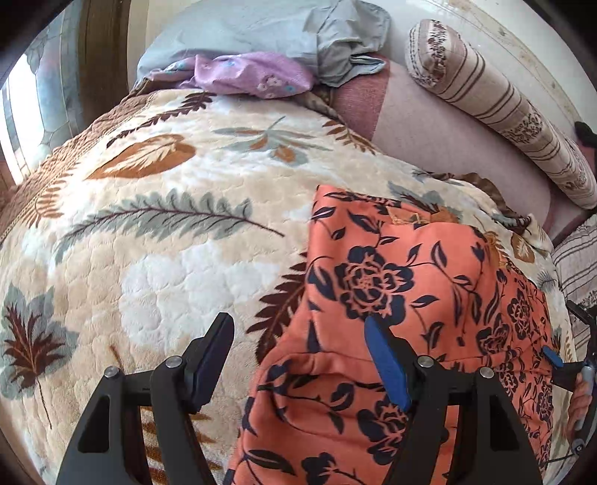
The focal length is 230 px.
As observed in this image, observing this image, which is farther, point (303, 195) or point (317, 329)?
point (303, 195)

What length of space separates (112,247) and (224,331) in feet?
0.50

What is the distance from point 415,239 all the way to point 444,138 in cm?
33.9

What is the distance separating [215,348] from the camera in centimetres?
8.5

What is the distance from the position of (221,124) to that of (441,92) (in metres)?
0.43

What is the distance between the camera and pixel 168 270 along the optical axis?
0.16m

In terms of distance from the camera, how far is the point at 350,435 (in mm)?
107

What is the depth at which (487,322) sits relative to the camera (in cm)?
17.2

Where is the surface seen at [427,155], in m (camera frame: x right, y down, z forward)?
(0.277, -0.216, 0.399)

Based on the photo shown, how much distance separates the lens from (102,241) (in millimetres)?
157

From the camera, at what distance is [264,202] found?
0.23m

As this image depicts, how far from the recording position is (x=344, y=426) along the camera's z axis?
10.9 cm

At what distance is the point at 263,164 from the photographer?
0.858 ft

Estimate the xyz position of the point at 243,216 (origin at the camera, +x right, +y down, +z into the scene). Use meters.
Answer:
(-0.052, -0.038, 0.212)

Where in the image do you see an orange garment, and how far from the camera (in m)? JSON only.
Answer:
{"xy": [373, 284], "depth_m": 0.179}

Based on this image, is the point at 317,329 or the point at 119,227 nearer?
the point at 317,329

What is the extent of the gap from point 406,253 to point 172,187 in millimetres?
253

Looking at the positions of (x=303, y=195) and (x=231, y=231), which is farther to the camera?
(x=303, y=195)
